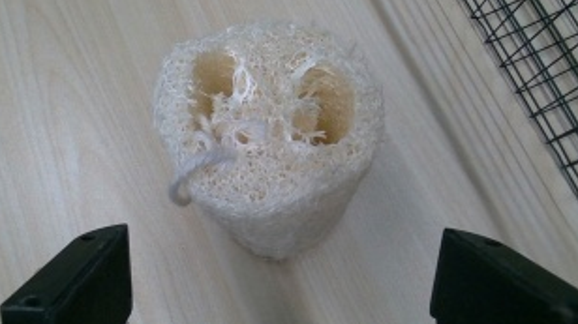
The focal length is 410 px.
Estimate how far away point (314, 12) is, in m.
0.194
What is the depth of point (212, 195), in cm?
9.8
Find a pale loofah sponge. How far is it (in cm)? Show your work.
Location: (267, 100)
Edges: (164, 61), (355, 184)
Apparent size = √((355 − 164)² + (184 − 61)²) = 227 px
Real size ≈ 6.1 cm
Distance from the camera = focal length × real size ÷ apparent size = 410 × 6.1 ÷ 227 = 11.0 cm
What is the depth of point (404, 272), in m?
0.173
